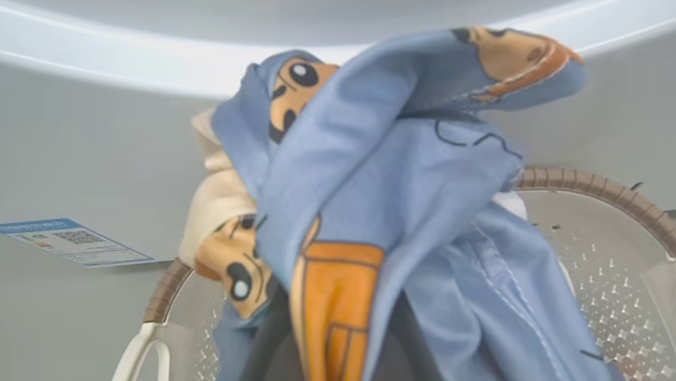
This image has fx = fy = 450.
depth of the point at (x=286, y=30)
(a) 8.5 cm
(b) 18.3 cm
b
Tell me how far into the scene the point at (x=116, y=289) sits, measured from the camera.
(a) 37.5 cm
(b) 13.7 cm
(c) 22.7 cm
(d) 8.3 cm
a
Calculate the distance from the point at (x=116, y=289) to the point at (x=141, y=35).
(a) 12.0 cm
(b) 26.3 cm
b
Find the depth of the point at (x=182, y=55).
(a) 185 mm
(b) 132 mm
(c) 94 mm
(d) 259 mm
a
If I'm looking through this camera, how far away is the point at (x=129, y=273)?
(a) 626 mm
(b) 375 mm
b
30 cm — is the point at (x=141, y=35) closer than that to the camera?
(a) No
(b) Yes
b
